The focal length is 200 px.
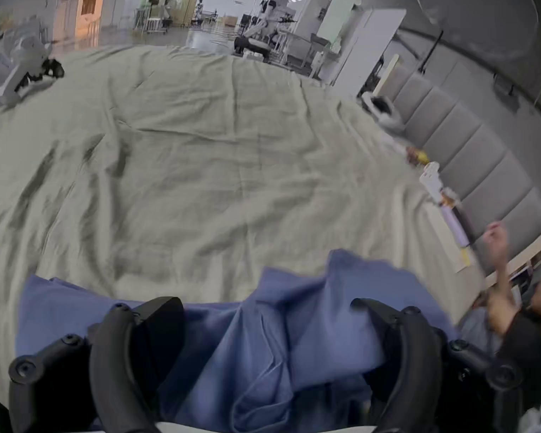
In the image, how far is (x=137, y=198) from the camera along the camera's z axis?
166mm

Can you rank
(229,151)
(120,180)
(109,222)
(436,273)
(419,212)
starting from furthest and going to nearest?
(419,212)
(436,273)
(229,151)
(120,180)
(109,222)

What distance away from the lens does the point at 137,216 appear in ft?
0.513

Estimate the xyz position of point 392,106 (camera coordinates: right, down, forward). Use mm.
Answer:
(599, -530, 765)

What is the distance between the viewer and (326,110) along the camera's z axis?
21.23 inches

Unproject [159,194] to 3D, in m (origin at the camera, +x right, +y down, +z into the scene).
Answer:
(-0.110, -0.021, 0.178)

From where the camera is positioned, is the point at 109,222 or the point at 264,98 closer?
the point at 109,222

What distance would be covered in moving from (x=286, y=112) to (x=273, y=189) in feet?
0.869

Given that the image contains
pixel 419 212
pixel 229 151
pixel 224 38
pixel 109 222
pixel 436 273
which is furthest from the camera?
pixel 224 38

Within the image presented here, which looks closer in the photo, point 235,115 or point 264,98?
point 235,115

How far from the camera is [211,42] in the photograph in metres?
3.255

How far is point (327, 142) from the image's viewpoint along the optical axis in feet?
1.299

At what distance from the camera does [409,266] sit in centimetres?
26.7

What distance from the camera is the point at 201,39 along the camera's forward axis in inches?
127.80

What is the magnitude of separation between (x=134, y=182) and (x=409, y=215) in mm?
469

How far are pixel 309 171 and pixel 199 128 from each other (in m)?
0.177

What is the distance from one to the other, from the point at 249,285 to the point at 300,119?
1.248 feet

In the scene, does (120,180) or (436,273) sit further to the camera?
(436,273)

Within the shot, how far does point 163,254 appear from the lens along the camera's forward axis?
0.149m

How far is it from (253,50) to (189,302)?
409.9 centimetres

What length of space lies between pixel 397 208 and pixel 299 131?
0.813 ft

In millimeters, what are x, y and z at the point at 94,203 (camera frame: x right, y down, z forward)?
(-166, -11, 142)

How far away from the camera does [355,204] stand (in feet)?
0.969
